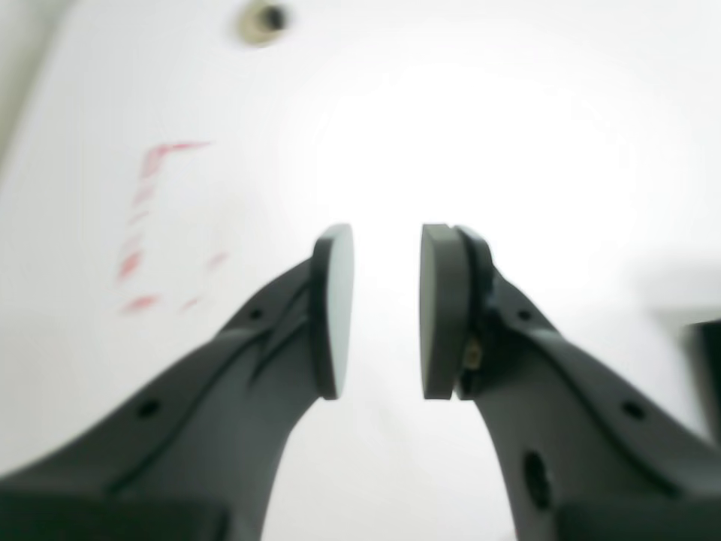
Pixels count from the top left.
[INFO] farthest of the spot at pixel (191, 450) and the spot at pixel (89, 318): The spot at pixel (89, 318).
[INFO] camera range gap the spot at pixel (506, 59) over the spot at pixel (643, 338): 11 centimeters.
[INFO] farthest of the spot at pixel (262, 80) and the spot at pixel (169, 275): The spot at pixel (262, 80).
